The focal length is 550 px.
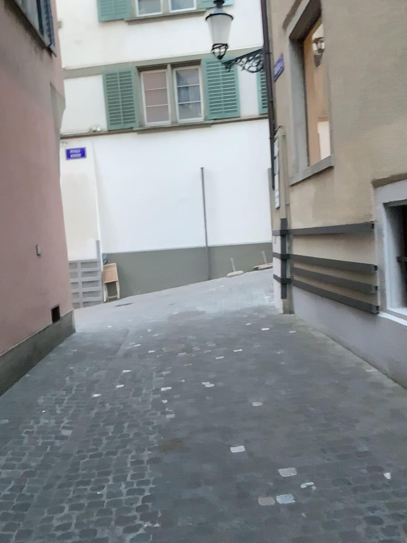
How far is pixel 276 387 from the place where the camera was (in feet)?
15.3

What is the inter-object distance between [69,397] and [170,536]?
2557 mm

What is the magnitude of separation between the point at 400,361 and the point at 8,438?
3.05m

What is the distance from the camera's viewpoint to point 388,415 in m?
3.75

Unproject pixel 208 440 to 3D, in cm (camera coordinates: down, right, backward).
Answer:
(114, 3, -368)

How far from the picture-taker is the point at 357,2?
4733 millimetres

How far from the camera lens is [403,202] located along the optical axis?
176 inches

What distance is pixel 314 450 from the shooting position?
10.9 feet

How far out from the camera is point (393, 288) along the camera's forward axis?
480 centimetres

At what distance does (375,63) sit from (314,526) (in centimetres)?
358

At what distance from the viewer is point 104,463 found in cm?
348

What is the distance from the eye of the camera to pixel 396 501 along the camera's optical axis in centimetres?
266

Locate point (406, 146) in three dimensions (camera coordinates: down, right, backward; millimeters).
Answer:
(-921, 1493, -4042)

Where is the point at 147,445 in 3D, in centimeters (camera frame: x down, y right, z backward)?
(119, -38, -371)

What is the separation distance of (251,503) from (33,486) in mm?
1325

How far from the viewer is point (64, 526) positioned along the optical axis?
2738mm
